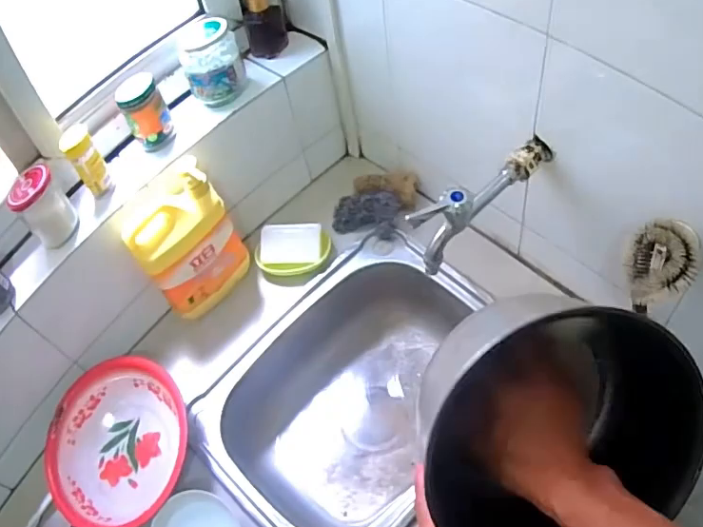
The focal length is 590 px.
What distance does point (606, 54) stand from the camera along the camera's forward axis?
37.85 inches

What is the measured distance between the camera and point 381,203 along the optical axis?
919mm

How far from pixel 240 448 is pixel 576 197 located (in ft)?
1.92

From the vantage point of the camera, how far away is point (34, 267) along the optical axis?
73.6cm

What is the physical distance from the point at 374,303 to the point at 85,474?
0.54m

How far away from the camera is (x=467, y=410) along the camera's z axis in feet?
1.38

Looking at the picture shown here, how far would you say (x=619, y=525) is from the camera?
33.9 cm

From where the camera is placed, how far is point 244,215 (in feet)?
3.11

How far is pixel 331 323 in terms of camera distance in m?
0.93

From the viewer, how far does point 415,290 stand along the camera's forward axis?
0.97 m

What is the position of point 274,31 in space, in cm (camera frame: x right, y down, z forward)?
(-14.0, -36.4, 87.3)

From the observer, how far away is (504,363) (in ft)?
1.40

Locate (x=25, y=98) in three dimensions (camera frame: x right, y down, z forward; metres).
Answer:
(-0.431, -0.222, 0.647)

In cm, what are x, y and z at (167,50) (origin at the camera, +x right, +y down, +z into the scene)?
(-28.0, -30.6, 77.8)
